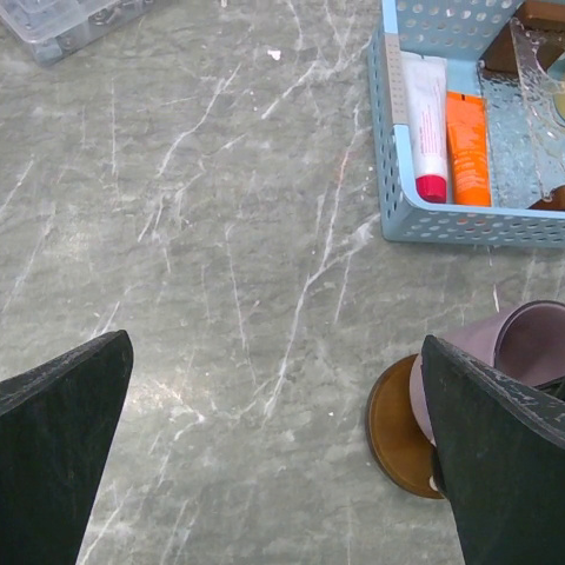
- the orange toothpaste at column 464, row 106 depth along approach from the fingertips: 0.343 metres
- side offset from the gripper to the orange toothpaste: Right 0.158 metres
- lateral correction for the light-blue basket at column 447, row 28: Right 0.139 metres
